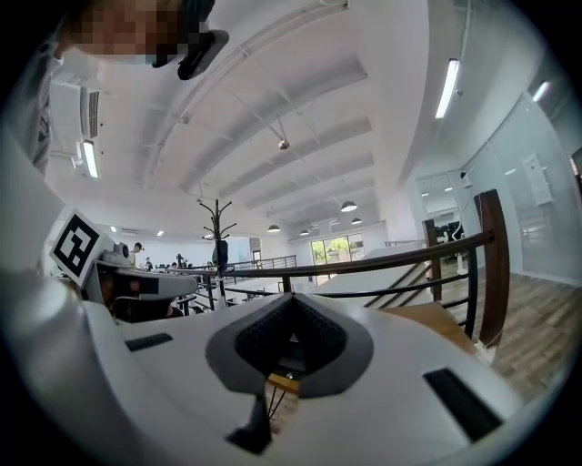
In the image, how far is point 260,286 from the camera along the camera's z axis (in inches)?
249.46

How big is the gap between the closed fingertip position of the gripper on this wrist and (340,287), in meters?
2.74

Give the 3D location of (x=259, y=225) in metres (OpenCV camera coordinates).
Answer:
(-1.643, -0.100, 6.653)

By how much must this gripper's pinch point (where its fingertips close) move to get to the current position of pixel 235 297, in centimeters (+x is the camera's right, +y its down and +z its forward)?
(-265.8, 317.3, 554.3)

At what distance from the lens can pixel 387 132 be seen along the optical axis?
6.412 feet

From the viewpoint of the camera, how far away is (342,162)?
4.45m

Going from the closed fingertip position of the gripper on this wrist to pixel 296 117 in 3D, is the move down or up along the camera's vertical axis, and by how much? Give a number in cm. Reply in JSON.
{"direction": "up", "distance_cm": 257.2}

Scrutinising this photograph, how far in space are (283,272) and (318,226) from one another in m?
6.05

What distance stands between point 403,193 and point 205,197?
6763 millimetres

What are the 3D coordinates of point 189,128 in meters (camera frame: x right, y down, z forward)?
(-2.335, -2.228, 2.260)

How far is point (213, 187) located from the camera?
493.7 centimetres

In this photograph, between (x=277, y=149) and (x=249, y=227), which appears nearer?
(x=277, y=149)

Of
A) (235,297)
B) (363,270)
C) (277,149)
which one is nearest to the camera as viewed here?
(363,270)

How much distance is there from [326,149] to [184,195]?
558.9cm

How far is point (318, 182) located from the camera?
5.31 meters

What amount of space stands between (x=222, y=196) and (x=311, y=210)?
4417mm

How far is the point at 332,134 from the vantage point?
325.5 cm

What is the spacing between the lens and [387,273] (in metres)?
2.17

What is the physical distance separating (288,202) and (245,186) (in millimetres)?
2381

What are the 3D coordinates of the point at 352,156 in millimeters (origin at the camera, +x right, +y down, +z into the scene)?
(2010, -2405, 4122)

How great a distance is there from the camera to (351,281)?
2447 millimetres

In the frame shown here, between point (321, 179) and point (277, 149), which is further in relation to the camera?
point (321, 179)

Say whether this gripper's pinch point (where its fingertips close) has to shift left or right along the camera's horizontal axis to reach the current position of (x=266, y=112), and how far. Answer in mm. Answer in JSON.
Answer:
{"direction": "left", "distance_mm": 539}

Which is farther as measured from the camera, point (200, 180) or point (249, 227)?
point (249, 227)

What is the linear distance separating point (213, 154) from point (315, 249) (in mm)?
6042

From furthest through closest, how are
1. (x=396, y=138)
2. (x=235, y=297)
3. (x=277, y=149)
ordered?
(x=235, y=297)
(x=277, y=149)
(x=396, y=138)

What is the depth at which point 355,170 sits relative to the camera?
4560 mm
